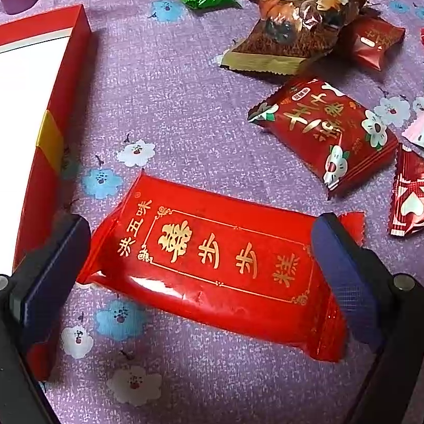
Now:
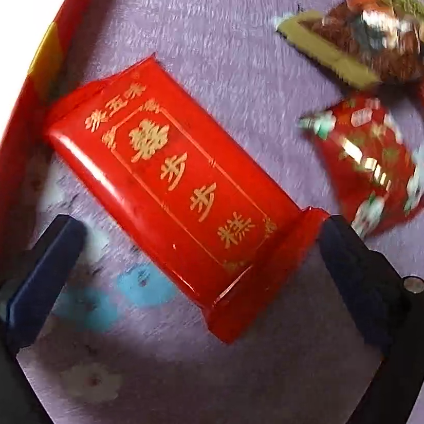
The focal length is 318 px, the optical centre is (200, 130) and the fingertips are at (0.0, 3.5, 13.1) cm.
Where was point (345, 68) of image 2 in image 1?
[276, 65]
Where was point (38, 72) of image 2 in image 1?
[44, 144]
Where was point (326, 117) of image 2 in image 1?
[272, 106]
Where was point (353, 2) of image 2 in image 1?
[263, 14]
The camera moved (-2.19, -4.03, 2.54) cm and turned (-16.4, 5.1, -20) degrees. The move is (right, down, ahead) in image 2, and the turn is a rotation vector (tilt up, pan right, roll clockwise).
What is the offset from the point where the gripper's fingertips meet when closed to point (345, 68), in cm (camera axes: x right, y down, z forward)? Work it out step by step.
In image 1: (276, 65)
Lens distortion: large, but it mostly cancels out here
Corrected for the turn = (276, 65) rotated by (16.4, -5.1, 20) degrees = (288, -5)
Parallax in y = -5 − 68 = -73 px
Pixels from centre = -5 − 130 = -135 px
Depth = (focal length × move down − pixels from centre × move ahead) ÷ parallax = (318 × (-4.03) − (-135) × 2.54) ÷ (-73) = (-1281.54 − (-342.9)) ÷ (-73) = -938.64 ÷ (-73) = 12.9 cm
Right of the camera ≈ 6.5 cm
Down from the camera ≈ -2.7 cm
Offset = (right, down, depth) − fingertips = (6.5, -2.7, 12.9) − (0.0, 3.5, 13.1) = (6.5, -6.2, -0.2) cm
Between the fingers? no
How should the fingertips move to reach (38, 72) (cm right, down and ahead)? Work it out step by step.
In image 1: (44, 144)
Lens distortion: large, but it mostly cancels out here
Corrected for the turn = (44, 144) rotated by (16.4, -5.1, 20) degrees = (19, -15)
Parallax in y = -15 − 72 = -87 px
Pixels from centre = -15 − 130 = -145 px
Depth = (focal length × move down − pixels from centre × move ahead) ÷ parallax = (318 × (-4.03) − (-145) × 2.54) ÷ (-87) = (-1281.54 − (-368.3)) ÷ (-87) = -913.24 ÷ (-87) = 10.5 cm
Right of the camera ≈ -6.0 cm
Down from the camera ≈ -2.1 cm
Offset = (right, down, depth) − fingertips = (-6.0, -2.1, 10.5) − (0.0, 3.5, 13.1) = (-6.0, -5.6, -2.6) cm
Between the fingers? no
